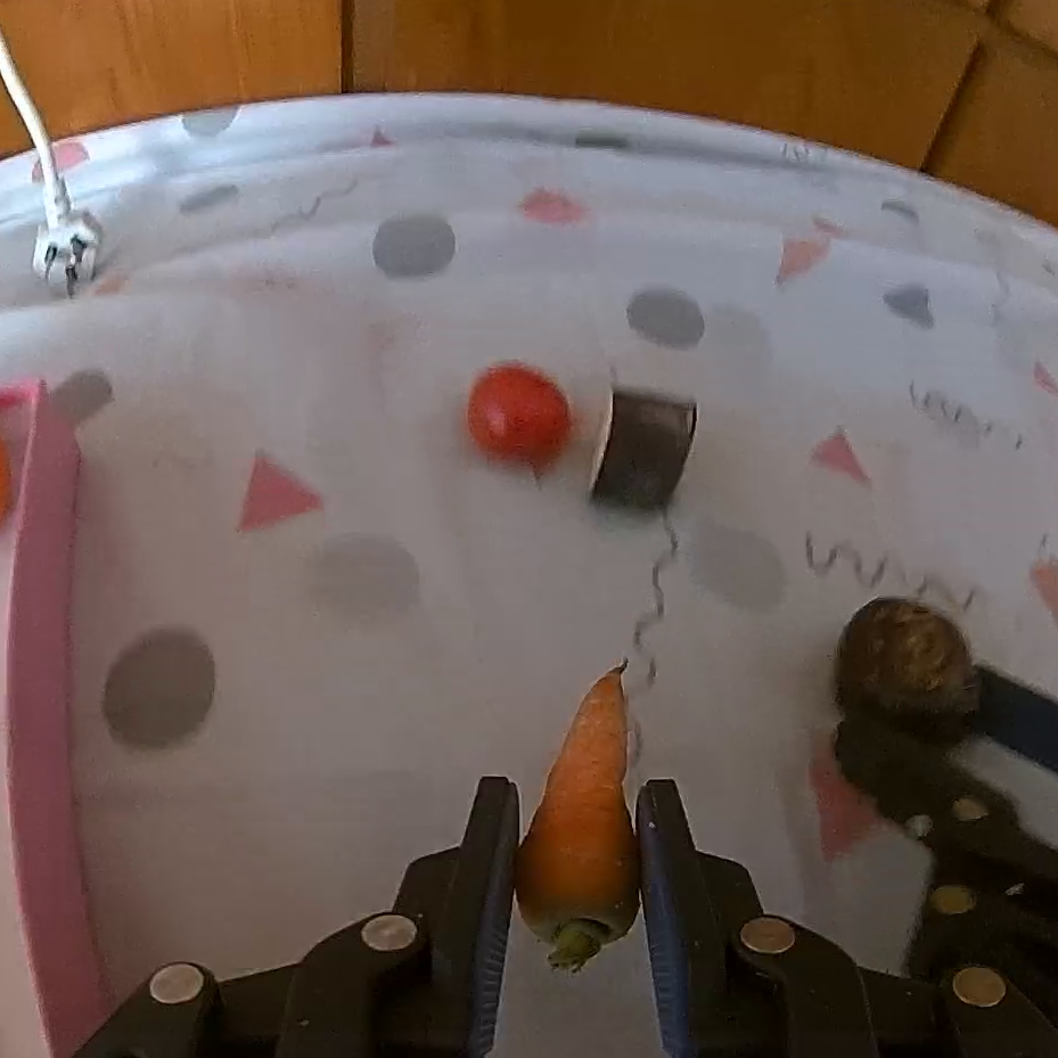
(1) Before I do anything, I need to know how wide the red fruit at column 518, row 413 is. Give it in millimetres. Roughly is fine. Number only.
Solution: 30
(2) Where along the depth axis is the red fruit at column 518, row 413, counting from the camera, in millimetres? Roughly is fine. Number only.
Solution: 186
